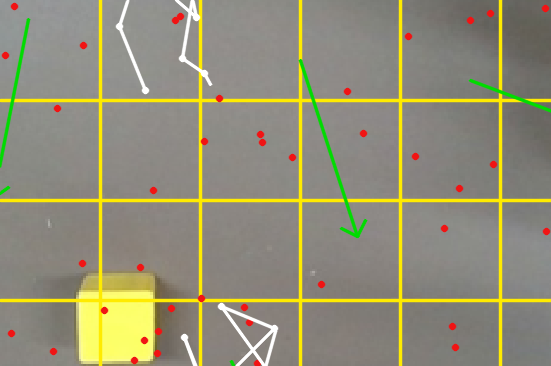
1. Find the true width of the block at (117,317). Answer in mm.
53 mm.
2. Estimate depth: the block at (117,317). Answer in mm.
503 mm.
